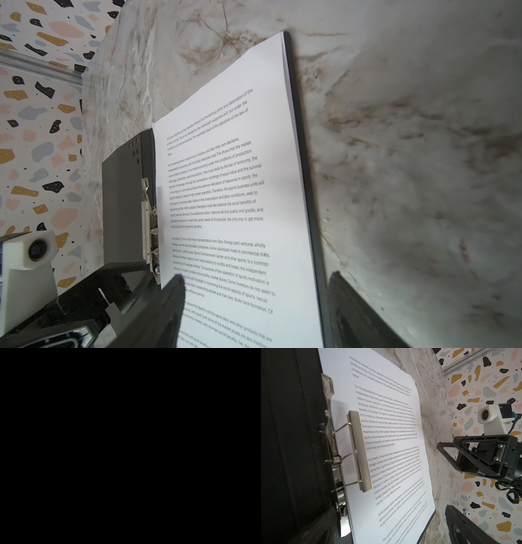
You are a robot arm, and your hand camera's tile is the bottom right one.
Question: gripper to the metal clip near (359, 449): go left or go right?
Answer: left

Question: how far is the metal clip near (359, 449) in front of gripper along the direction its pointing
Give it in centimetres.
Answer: 5.0 centimeters

